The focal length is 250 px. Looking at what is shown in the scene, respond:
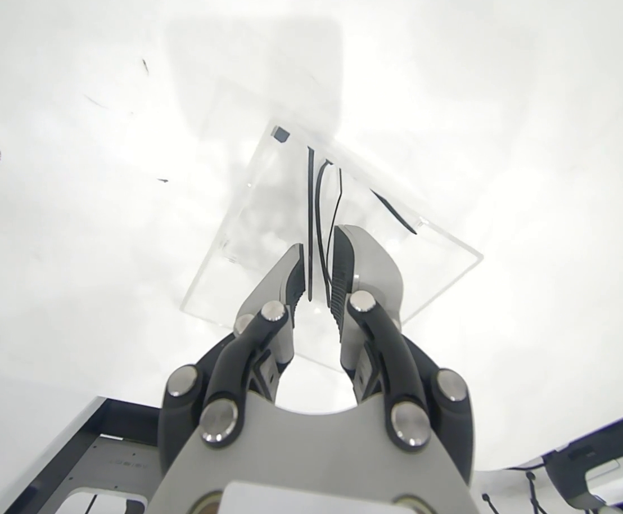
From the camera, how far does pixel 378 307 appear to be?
0.09 meters

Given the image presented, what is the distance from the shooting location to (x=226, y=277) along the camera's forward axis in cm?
16.3

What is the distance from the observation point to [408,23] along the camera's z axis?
8.9 centimetres

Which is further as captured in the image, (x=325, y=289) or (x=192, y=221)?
(x=325, y=289)

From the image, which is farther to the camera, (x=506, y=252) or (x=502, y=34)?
(x=506, y=252)

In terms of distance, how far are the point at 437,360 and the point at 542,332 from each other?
0.08 metres

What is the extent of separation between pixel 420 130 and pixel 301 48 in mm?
61

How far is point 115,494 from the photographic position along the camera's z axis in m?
0.51

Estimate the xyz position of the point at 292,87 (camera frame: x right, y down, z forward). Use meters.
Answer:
(-0.008, -0.072, 0.102)

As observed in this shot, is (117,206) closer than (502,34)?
No

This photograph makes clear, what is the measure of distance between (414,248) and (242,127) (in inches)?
4.45

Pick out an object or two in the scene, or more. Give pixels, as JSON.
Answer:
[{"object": "black zip tie", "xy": [310, 201]}, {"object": "clear plastic plate", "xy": [251, 230]}]

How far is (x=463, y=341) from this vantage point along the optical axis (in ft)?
0.64

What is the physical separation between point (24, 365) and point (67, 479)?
471mm

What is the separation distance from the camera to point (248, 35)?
0.09 meters

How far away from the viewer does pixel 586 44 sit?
9.0cm

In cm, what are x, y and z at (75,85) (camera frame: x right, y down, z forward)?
(-9.9, -7.2, 10.3)

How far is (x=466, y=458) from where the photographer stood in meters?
0.06
